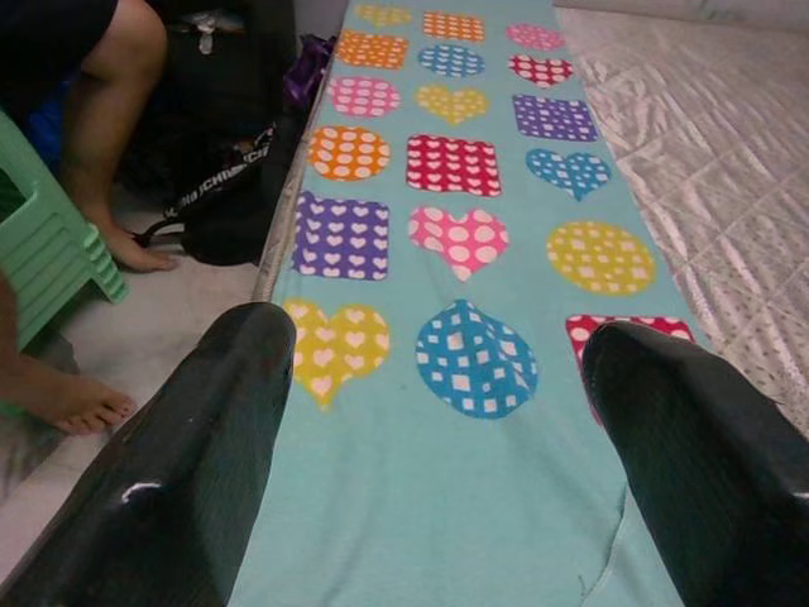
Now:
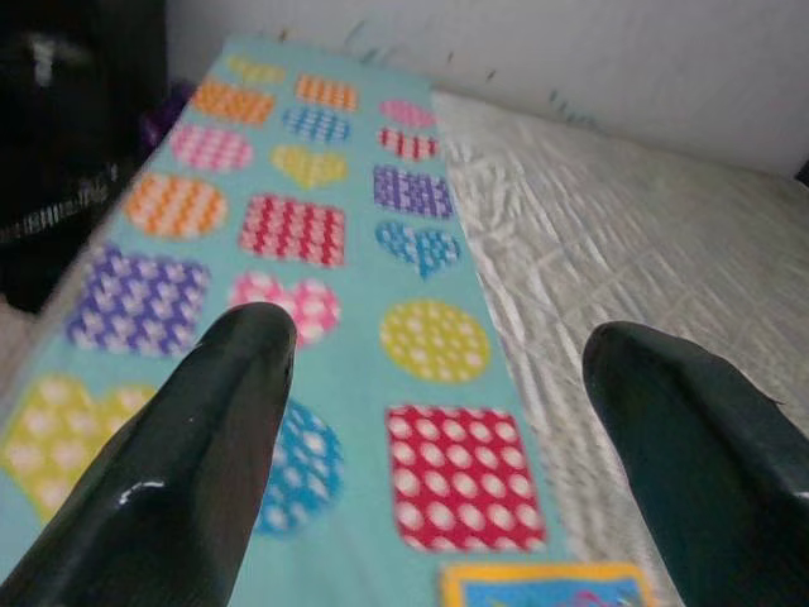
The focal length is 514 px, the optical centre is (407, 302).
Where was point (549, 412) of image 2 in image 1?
[721, 320]
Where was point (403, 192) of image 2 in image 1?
[545, 120]
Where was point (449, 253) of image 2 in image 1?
[599, 175]
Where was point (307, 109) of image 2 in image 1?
[438, 47]
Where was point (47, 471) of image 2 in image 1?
[314, 371]
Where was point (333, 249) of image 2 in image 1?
[490, 181]
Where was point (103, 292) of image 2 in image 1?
[312, 234]
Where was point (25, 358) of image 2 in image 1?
[272, 288]
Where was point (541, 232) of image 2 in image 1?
[692, 145]
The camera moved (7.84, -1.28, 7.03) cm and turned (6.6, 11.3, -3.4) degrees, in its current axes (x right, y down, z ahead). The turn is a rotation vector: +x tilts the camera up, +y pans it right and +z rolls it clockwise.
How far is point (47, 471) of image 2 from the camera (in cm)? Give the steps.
Same point in image 1: (314, 371)
Lens distortion: small
Corrected for the turn = (314, 371) rotated by (-6.6, -11.3, 3.4) degrees = (194, 429)
Disparity in x = 194 - 47 = 147 px
Pixels from centre = 194 - 407 = -213 px
Depth = (focal length * move right - pixels from centre * move ahead) / disparity = (514 * 7.84 - (-213) * 7.03) / 147 = (4029.76 - (-1497.39)) / 147 = 5527.15 / 147 = 37.6 cm
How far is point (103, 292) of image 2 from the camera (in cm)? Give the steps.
Same point in image 1: (312, 234)
Lens distortion: small
Corrected for the turn = (312, 234) rotated by (-6.6, -11.3, 3.4) degrees = (206, 283)
Disparity in x = 206 - 103 = 103 px
Pixels from centre = 206 - 407 = -201 px
Depth = (focal length * move right - pixels from centre * move ahead) / disparity = (514 * 7.84 - (-201) * 7.03) / 103 = (4029.76 - (-1413.03)) / 103 = 5442.79 / 103 = 52.8 cm
